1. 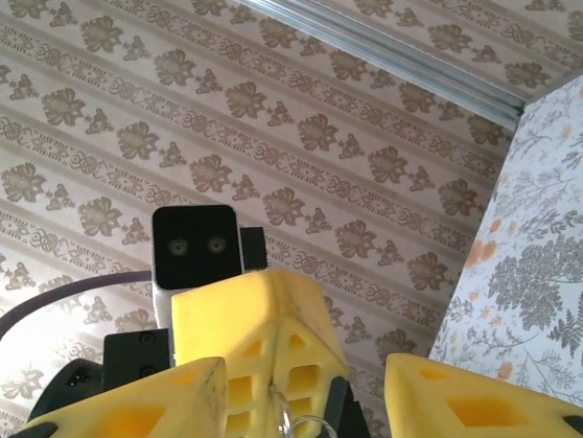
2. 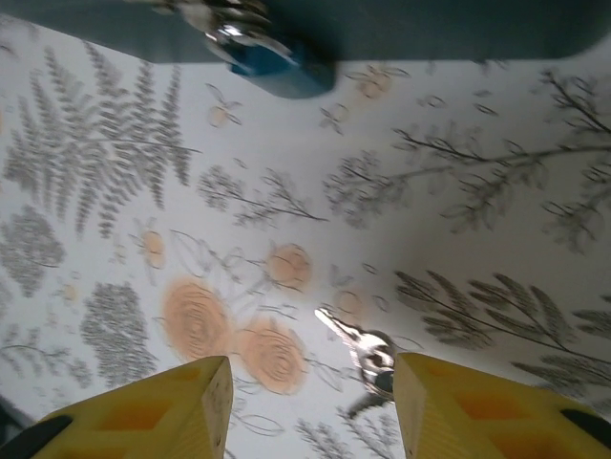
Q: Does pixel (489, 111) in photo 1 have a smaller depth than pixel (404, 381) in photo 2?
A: No.
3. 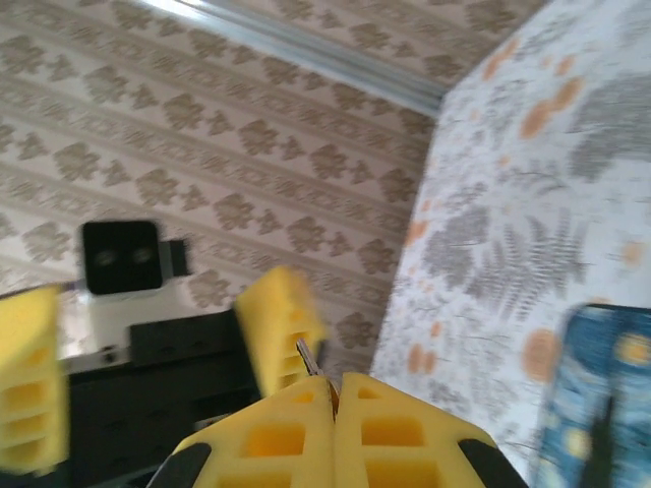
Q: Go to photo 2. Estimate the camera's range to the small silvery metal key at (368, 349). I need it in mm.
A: ~128 mm.
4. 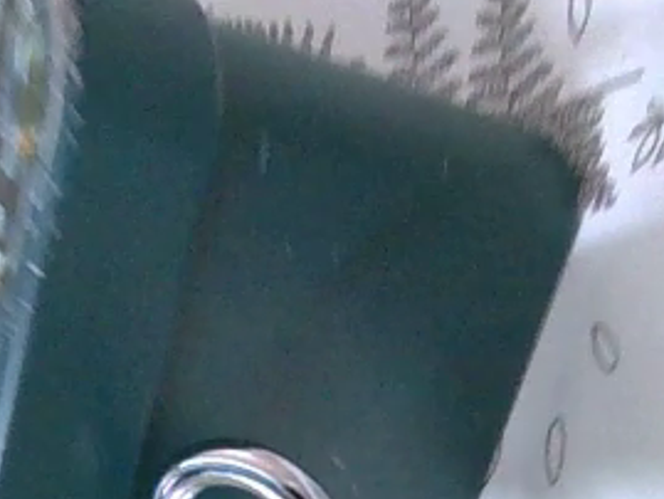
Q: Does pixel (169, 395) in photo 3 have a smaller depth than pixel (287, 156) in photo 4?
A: No.
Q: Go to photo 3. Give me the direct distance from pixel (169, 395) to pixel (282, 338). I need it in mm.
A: ~67 mm.
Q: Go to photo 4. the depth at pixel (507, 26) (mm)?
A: ~142 mm.
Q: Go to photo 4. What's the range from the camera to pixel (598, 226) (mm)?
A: ~126 mm.
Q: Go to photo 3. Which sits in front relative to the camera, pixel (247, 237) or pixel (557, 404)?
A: Pixel (557, 404).
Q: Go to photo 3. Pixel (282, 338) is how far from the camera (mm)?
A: ~160 mm.
